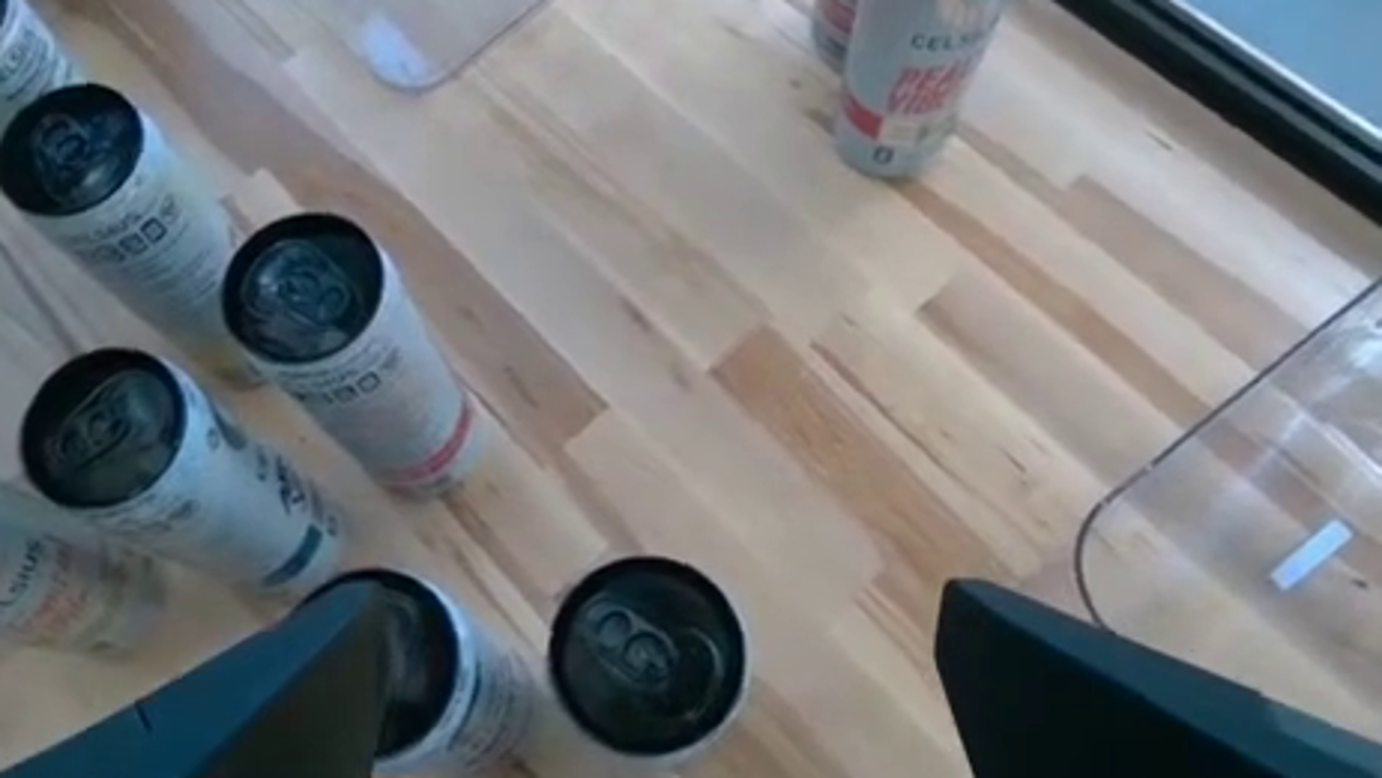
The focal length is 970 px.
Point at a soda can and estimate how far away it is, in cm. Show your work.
Position in the image: (142, 456)
Edges: (148, 548), (223, 411)
Apparent size = sqrt((223 - 148)^2 + (548 - 411)^2) = 156 px
Actual size: about 5.2 cm
Distance from the camera = focal length * actual size / apparent size = 970 * 5.2 / 156 = 32.3 cm
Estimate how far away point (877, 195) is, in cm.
47.6
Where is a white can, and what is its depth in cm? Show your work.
Position in the image: (91, 172)
Edges: (106, 283), (196, 186)
Apparent size = sqrt((196 - 106)^2 + (283 - 186)^2) = 132 px
Actual size: about 5.0 cm
Distance from the camera = focal length * actual size / apparent size = 970 * 5.0 / 132 = 36.7 cm
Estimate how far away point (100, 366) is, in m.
0.309
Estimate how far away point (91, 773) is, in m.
0.063
